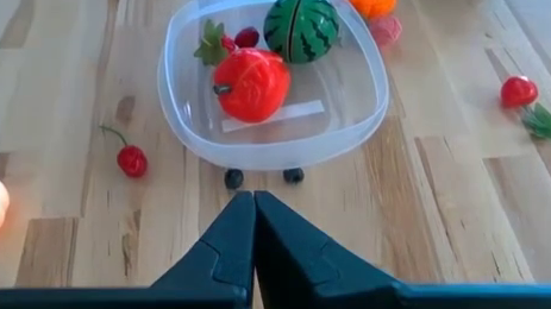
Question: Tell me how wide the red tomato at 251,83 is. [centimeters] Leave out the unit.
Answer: 6.1

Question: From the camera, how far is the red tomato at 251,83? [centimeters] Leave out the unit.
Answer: 30.1

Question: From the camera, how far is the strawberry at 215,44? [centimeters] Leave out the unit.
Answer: 35.1

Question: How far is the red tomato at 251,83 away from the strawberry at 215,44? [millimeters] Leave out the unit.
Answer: 72

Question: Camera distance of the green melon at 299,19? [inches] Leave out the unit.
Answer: 12.6

